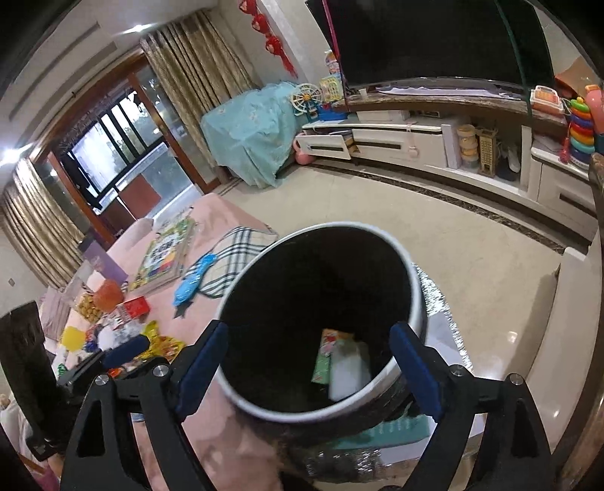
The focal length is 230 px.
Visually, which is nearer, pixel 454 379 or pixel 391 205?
pixel 454 379

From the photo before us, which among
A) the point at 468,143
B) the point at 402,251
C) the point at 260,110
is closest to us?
the point at 402,251

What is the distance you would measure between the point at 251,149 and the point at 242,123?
0.334 m

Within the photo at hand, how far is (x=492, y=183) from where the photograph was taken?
684mm

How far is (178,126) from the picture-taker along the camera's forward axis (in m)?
2.010

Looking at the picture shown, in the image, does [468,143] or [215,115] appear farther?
[215,115]

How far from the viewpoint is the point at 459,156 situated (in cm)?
79.5

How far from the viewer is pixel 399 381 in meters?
0.133

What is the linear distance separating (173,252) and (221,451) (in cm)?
38.1

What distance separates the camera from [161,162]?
9.858 feet

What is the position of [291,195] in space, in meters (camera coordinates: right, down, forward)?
(-0.102, -0.433, 1.533)

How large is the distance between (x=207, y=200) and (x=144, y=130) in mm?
3630

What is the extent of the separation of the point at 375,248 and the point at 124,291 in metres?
0.641

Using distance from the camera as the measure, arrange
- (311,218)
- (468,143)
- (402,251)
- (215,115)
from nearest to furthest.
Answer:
(402,251)
(468,143)
(311,218)
(215,115)

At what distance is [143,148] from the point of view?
9.103 ft

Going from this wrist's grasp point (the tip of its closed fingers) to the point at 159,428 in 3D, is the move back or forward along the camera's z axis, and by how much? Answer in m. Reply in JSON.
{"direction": "back", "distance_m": 0.087}

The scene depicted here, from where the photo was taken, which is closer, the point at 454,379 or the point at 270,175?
the point at 454,379

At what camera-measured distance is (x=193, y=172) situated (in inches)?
92.32

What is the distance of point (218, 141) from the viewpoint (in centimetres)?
186.1

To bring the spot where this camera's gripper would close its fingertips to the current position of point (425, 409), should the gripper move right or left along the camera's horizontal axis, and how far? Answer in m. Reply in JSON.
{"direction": "right", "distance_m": 0.043}

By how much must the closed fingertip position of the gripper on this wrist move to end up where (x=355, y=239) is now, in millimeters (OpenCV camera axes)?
(49, -58, 108)

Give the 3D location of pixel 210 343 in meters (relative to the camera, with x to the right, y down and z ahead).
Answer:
(-0.041, 0.036, 0.089)

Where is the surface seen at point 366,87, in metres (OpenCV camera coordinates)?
(0.349, -1.005, 1.046)

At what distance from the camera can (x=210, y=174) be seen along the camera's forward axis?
8.039 ft

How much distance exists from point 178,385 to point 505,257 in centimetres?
91.0

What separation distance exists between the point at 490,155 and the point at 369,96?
0.722 meters

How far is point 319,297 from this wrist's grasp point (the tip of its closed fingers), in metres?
0.183
